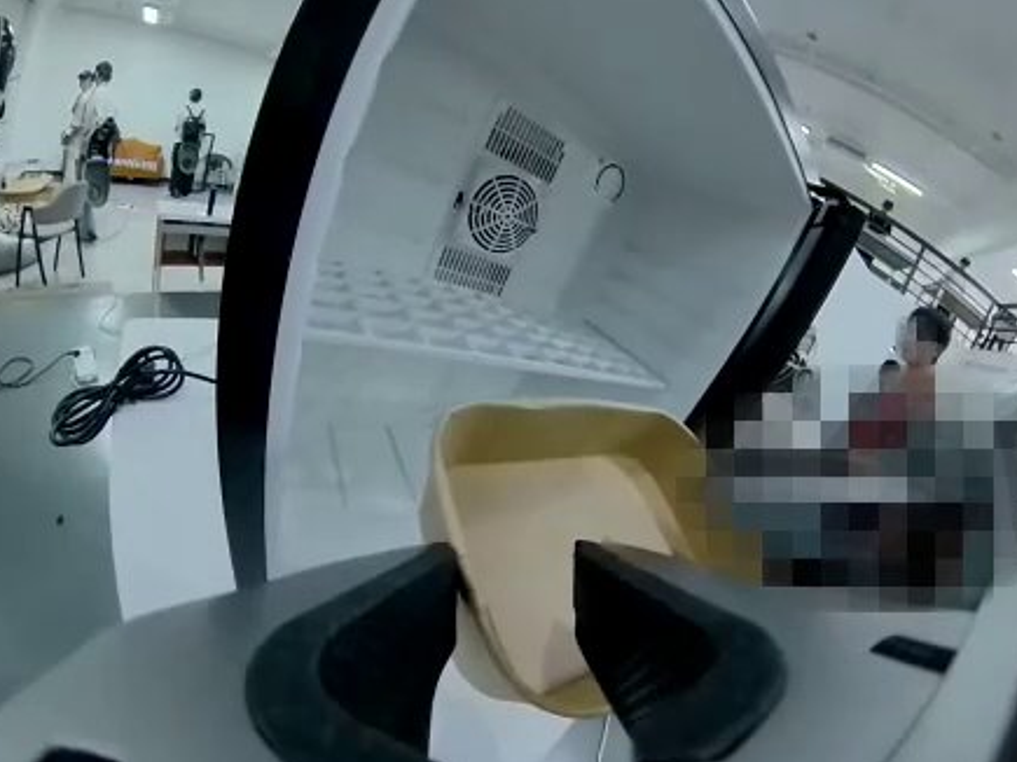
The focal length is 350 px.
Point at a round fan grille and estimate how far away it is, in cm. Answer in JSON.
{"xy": [503, 204], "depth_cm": 33.3}
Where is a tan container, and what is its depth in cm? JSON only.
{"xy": [524, 482], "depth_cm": 14.3}
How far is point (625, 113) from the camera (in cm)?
28.8
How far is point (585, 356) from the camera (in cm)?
33.0
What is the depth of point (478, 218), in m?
0.332
